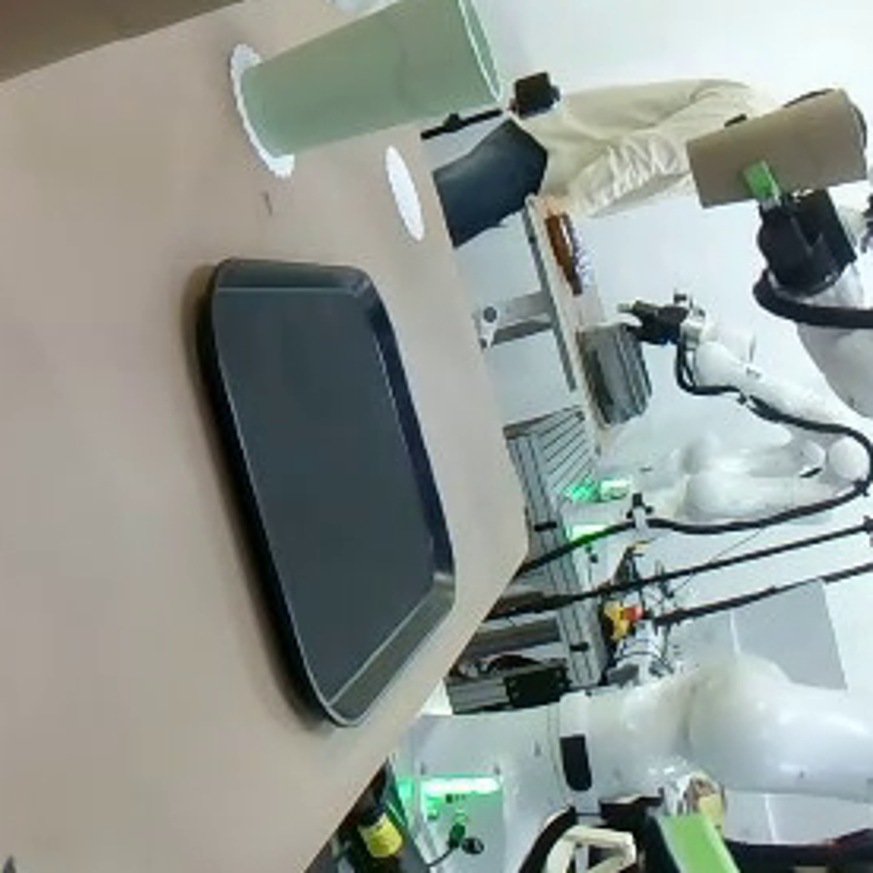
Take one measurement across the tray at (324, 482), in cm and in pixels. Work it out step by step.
Physical size ≈ 27.1 cm
Opposite edges: (273, 264), (387, 689)
Size in the image = √((387 - 273)² + (689 - 264)²) = 440 px
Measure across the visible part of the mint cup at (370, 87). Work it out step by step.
Physical size ≈ 7.3 cm
Opposite edges: (350, 21), (383, 127)
Size in the image = √((383 - 350)² + (127 - 21)²) = 111 px
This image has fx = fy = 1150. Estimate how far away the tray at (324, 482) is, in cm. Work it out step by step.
Distance = focal length × physical size / size in the image = 1150 × 27.1 / 440 = 70.8 cm
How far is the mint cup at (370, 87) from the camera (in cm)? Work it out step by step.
Distance = focal length × physical size / size in the image = 1150 × 7.3 / 111 = 75.6 cm
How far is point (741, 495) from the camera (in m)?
2.638
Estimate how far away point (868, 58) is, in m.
3.152
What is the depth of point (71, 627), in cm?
41.0
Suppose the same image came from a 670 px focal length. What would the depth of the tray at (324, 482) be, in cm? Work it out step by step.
Distance = focal length × physical size / size in the image = 670 × 27.1 / 440 = 41.3 cm
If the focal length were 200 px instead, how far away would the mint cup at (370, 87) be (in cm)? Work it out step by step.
Distance = focal length × physical size / size in the image = 200 × 7.3 / 111 = 13.2 cm
